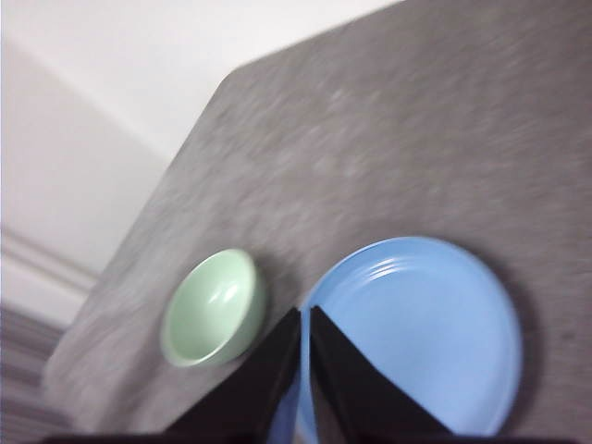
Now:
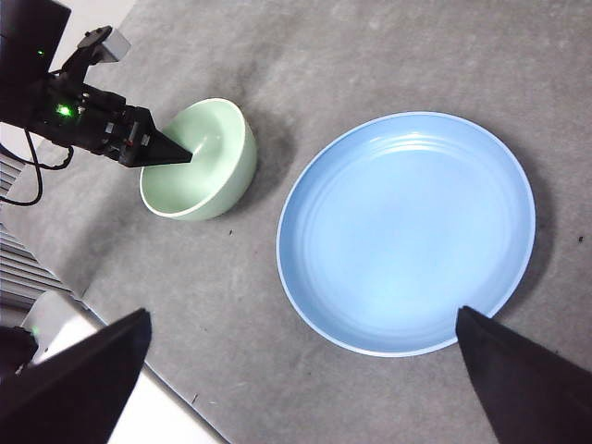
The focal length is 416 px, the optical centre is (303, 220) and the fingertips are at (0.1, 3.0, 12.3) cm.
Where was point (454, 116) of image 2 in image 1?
[428, 237]
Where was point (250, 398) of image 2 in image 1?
out of view
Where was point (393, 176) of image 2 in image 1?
[384, 297]
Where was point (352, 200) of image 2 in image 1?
[352, 324]
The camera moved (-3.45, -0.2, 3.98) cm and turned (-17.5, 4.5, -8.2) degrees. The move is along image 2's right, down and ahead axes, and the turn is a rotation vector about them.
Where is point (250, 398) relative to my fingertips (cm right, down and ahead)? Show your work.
Match in image 1: out of view, so can't triangulate
Estimated depth ~ 34.9 cm
Right of the camera = (x - centre x) * depth / focal length = (250 - 303) * 34.9 / 416 = -4.4 cm
Down from the camera = (y - centre y) * depth / focal length = (398 - 220) * 34.9 / 416 = 14.9 cm
Offset = (right, down, depth) - fingertips = (-4.4, 14.9, 34.9) - (0.1, 3.0, 12.3) = (-4.5, 11.9, 22.6) cm
Between the fingers? no
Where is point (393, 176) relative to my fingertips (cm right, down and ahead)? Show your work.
Match in image 1: (384, 297)
Lens distortion: small
Without the rotation = (384, 297) rotated by (17.5, -4.5, 8.2) degrees = (347, 177)
Disparity in x = 347 - 393 = -46 px
Pixels from centre = 347 - 303 = 44 px
Depth = (focal length * move right - pixels from centre * move ahead) / disparity = (416 * (-3.45) - 44 * 3.98) / (-46) = (-1435.2 - 175.12) / (-46) = -1610.32 / (-46) = 35.0 cm
Right of the camera = (x - centre x) * depth / focal length = (393 - 303) * 35.0 / 416 = 7.6 cm
Down from the camera = (y - centre y) * depth / focal length = (176 - 220) * 35.0 / 416 = -3.7 cm
Offset = (right, down, depth) - fingertips = (7.6, -3.7, 35.0) - (0.1, 3.0, 12.3) = (7.5, -6.7, 22.7) cm
Between the fingers? no
